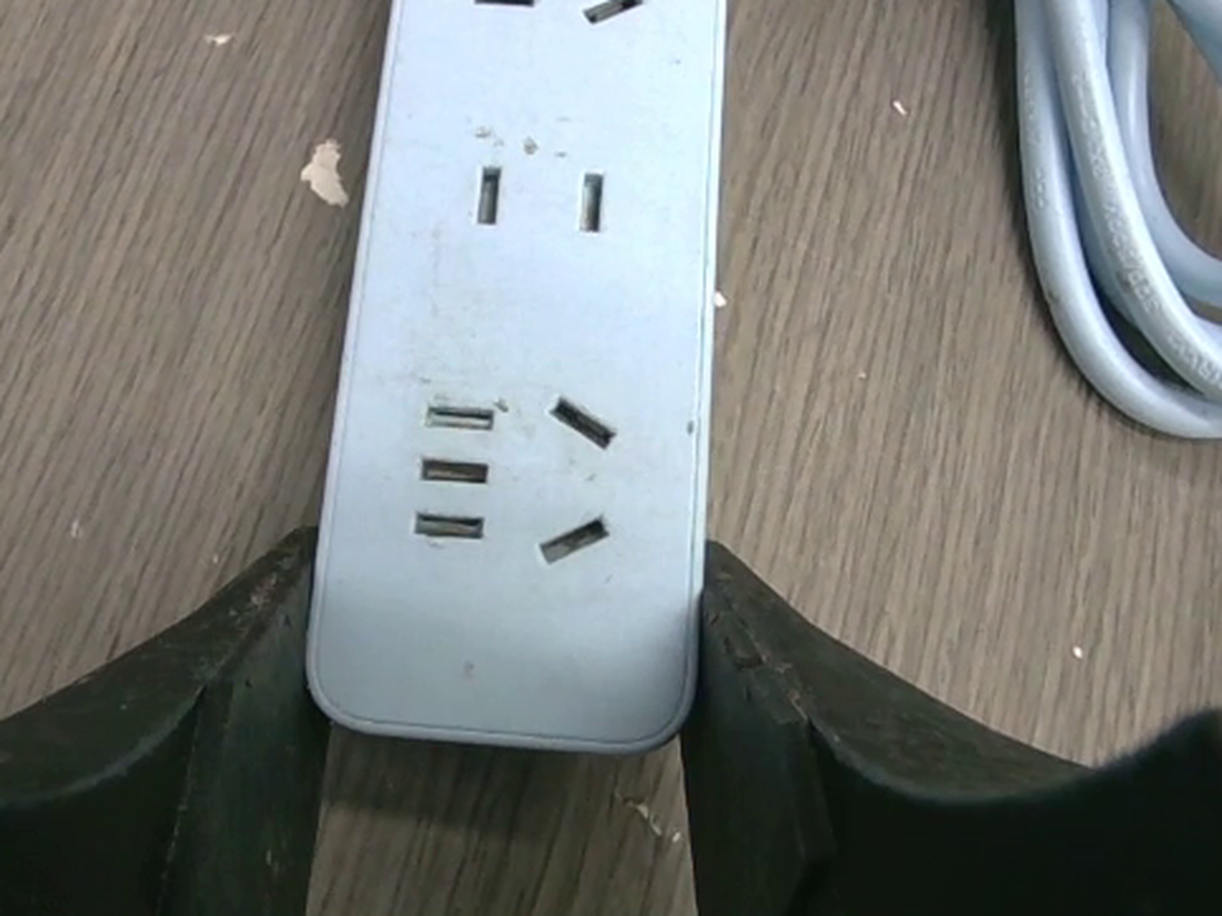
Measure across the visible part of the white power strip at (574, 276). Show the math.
Physical span ≈ 4.3 cm
Edges: (358, 261), (711, 287)
Apparent span = sqrt((711 - 358)^2 + (287 - 261)^2) = 354 px
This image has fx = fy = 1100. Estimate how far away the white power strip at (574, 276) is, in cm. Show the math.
Distance from the camera = focal length * physical span / apparent span = 1100 * 4.3 / 354 = 13.4 cm
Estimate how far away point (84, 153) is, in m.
0.16
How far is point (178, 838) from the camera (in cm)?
7.7
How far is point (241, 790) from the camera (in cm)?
9.4
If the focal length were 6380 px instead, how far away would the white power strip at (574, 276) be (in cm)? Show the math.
Distance from the camera = focal length * physical span / apparent span = 6380 * 4.3 / 354 = 77.5 cm
